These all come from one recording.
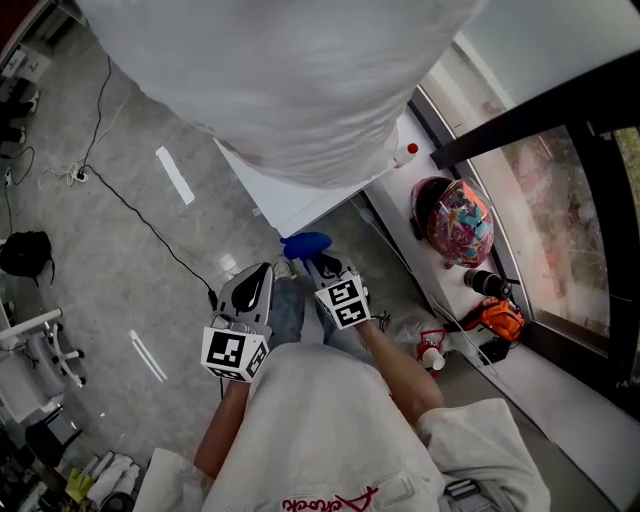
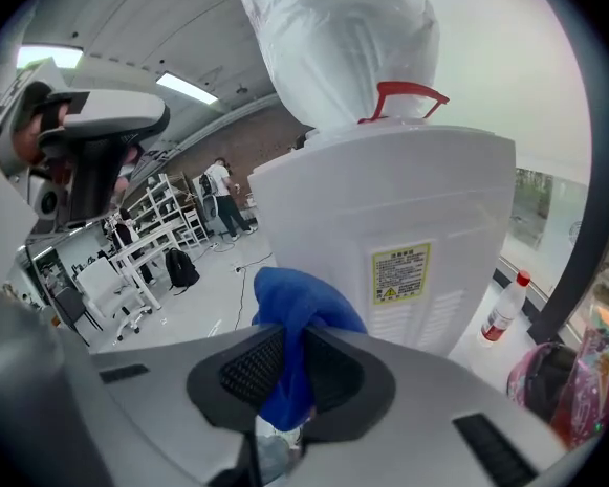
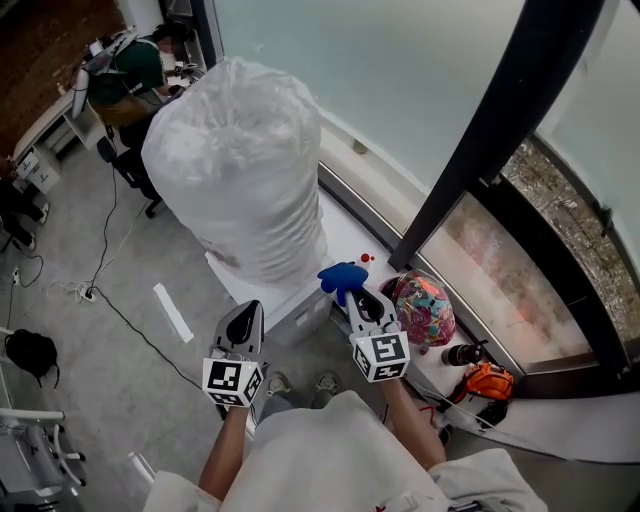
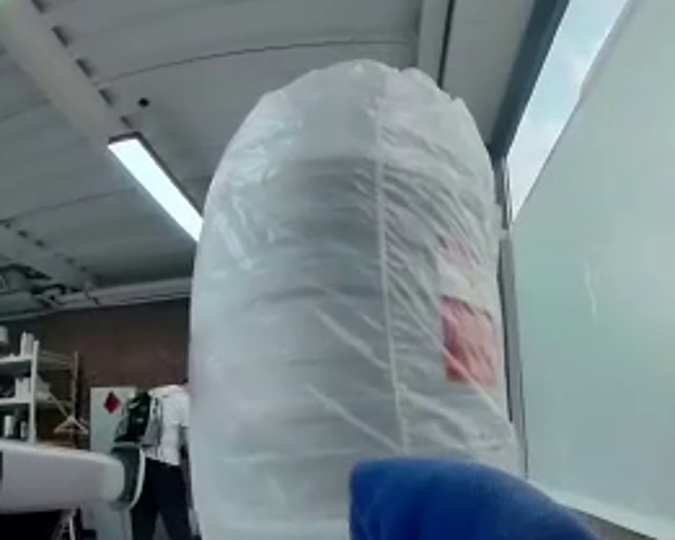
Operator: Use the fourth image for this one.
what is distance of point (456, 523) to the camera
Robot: Approximately 8.7 cm.
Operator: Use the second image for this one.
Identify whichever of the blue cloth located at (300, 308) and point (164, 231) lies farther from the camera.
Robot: Point (164, 231).
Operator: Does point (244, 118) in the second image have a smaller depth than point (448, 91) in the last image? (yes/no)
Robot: No.
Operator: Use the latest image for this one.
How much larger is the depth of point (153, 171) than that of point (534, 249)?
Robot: Approximately 102.0 cm.
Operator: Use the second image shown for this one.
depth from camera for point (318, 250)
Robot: Approximately 13.6 cm.
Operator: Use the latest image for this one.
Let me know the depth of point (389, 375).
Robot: Approximately 20.6 cm.
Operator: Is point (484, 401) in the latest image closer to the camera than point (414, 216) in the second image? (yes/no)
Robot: No.
